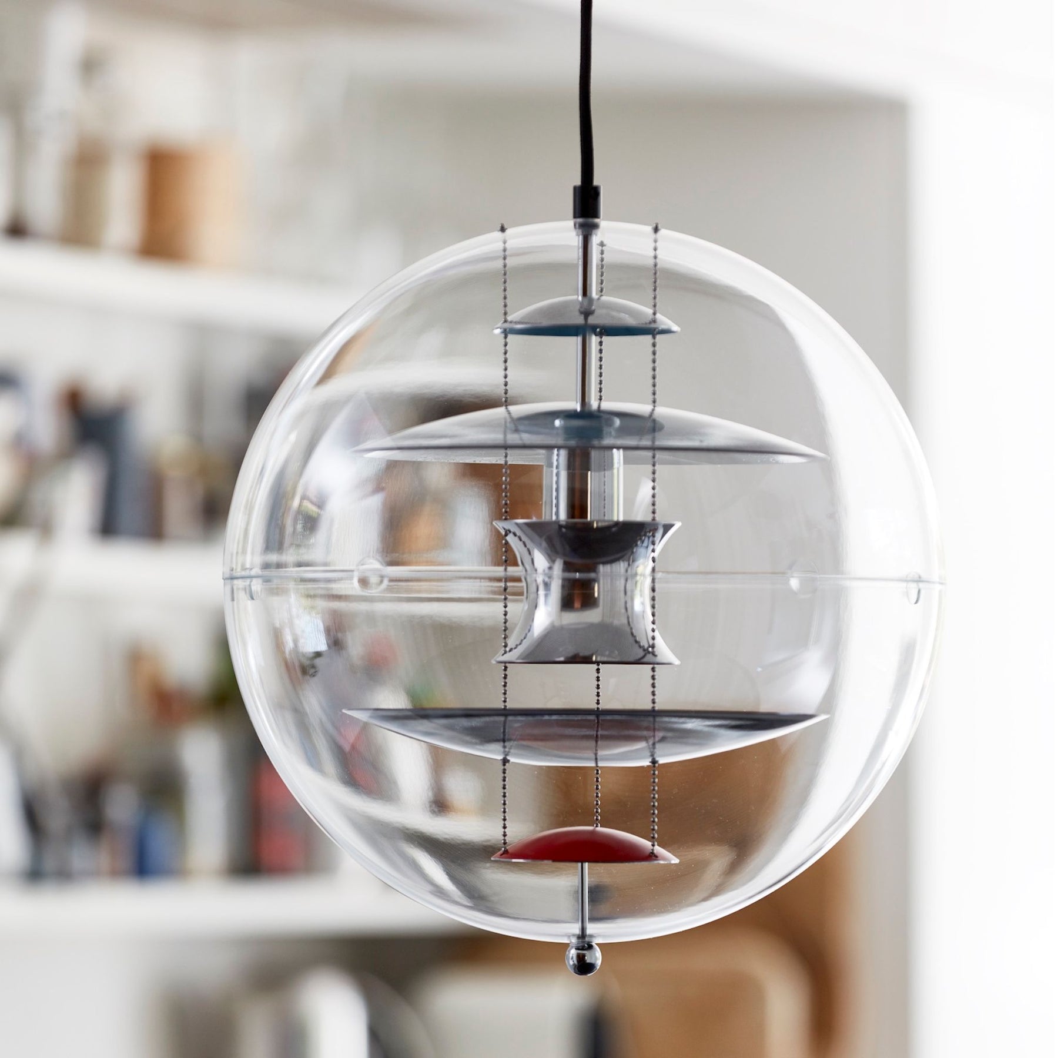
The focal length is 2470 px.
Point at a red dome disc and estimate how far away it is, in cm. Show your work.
Location: (585, 847)
Edge pixels: (496, 854), (678, 860)
Size in the image = √((678 − 496)² + (860 − 854)²) = 182 px
Actual size ≈ 10.0 cm
Distance = focal length × actual size ÷ size in the image = 2470 × 10.0 ÷ 182 = 135.7 cm
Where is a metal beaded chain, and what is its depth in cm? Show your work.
Location: (504, 516)
Edge pixels: (504, 224), (504, 851)
Size in the image = 851 − 224 = 627 px
Actual size ≈ 34.6 cm
Distance = focal length × actual size ÷ size in the image = 2470 × 34.6 ÷ 627 = 136.3 cm
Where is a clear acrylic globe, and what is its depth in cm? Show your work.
Location: (728, 592)
Edge pixels: (226, 576), (940, 598)
Size in the image = √((940 − 226)² + (598 − 576)²) = 714 px
Actual size ≈ 40.5 cm
Distance = focal length × actual size ÷ size in the image = 2470 × 40.5 ÷ 714 = 140.1 cm
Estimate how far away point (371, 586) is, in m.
1.38
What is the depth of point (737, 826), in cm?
140.3
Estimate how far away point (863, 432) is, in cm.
143.4
